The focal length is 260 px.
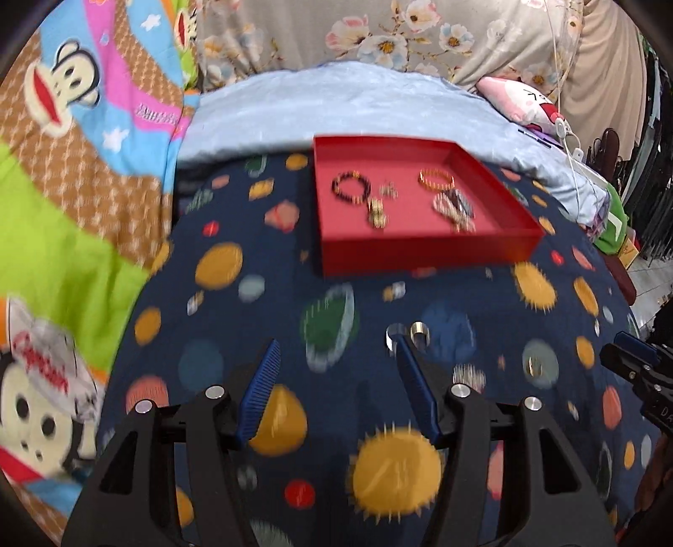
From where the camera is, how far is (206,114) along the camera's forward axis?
1.661 feet

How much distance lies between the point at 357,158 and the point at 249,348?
32.1 centimetres

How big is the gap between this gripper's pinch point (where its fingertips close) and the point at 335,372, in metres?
0.060

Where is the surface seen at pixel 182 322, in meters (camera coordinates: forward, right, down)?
(0.198, -0.137, 0.043)

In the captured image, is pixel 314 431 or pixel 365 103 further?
pixel 365 103

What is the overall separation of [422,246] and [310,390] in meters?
0.146

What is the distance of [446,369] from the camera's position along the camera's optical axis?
0.585 feet

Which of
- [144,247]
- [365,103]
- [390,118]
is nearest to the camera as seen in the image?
[144,247]

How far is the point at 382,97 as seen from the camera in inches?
24.27

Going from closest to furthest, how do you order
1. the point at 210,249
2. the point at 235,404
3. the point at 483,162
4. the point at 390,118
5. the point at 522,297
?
the point at 235,404 < the point at 522,297 < the point at 210,249 < the point at 483,162 < the point at 390,118

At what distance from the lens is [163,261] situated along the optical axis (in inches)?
9.74

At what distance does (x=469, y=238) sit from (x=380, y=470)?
0.198 meters

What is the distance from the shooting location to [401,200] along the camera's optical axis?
12.52 inches

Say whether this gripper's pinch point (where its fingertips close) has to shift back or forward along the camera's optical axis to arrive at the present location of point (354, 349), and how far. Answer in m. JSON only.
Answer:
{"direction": "forward", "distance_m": 0.060}

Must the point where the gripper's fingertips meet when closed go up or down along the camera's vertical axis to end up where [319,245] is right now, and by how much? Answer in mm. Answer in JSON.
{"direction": "up", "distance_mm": 63}

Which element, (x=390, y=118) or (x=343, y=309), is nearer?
(x=343, y=309)

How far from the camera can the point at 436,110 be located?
0.585 m

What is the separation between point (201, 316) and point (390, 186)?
0.929 feet

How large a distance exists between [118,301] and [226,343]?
7.32 inches

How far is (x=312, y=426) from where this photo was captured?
15.1 centimetres

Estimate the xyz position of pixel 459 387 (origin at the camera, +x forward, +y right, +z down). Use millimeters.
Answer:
(73, 41, 38)

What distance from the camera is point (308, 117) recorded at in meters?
0.446

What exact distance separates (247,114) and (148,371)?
0.531 m

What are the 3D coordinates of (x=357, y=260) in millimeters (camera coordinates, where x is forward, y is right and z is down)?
(216, 18, -11)

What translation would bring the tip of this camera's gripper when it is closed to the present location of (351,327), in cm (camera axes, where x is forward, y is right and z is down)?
(7.1, 1.2, 0.8)

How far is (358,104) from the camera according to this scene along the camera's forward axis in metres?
0.531

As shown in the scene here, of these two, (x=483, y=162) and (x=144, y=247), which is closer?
(x=144, y=247)
